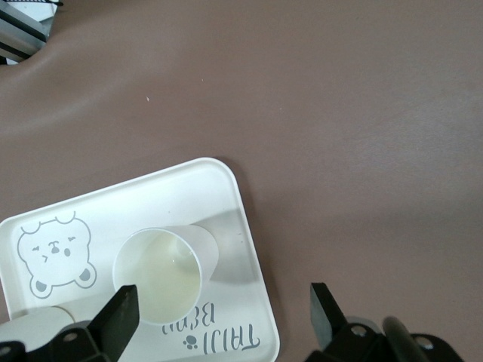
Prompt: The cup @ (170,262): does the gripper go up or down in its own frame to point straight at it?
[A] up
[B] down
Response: B

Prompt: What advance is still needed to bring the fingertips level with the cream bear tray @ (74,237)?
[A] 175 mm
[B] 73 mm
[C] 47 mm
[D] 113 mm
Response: A

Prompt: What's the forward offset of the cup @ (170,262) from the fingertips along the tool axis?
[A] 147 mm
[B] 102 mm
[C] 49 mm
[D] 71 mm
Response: A

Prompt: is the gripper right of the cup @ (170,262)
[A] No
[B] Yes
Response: B

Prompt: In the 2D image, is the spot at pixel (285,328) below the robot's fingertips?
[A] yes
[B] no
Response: A

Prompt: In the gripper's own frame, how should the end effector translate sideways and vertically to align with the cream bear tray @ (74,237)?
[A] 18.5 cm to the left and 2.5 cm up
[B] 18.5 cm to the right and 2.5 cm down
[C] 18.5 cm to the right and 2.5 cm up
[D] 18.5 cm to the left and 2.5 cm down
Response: D

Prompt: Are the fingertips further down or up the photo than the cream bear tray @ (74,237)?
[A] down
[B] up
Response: A

